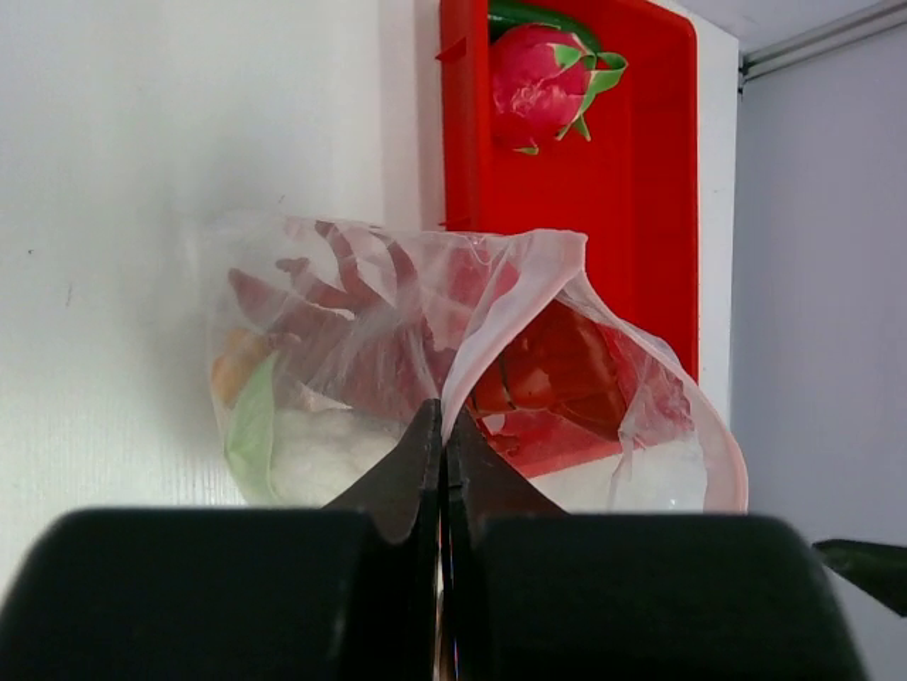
Does the TCP fall short of the pink dragon fruit after 0.23 m along its heading? Yes.
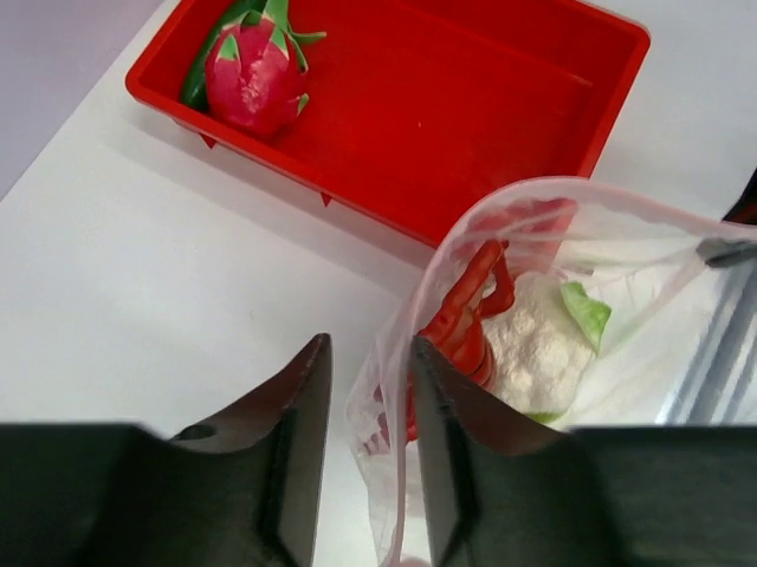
Does the TCP fall short of the red tray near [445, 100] after 0.17 m along its heading? Yes.
